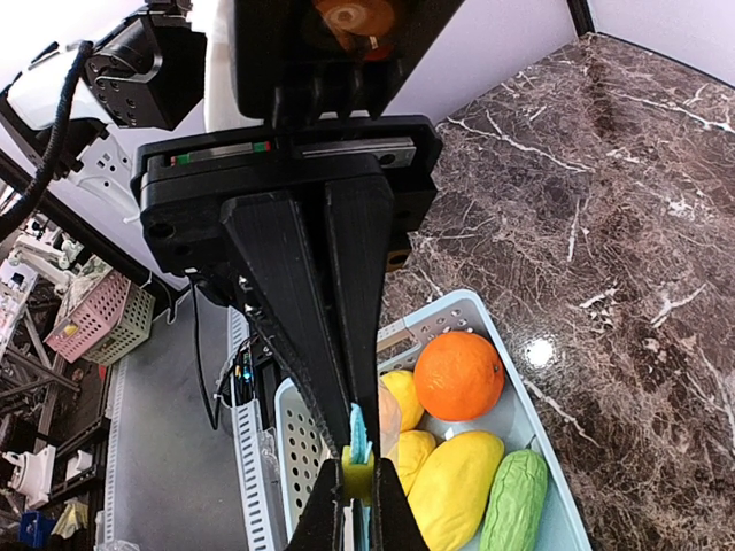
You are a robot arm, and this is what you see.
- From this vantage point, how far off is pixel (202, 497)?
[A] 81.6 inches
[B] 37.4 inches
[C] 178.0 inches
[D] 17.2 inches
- [D]
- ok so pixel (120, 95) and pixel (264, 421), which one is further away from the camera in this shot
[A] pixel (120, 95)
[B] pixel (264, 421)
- [B]
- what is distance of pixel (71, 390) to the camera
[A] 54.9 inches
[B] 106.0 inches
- [B]
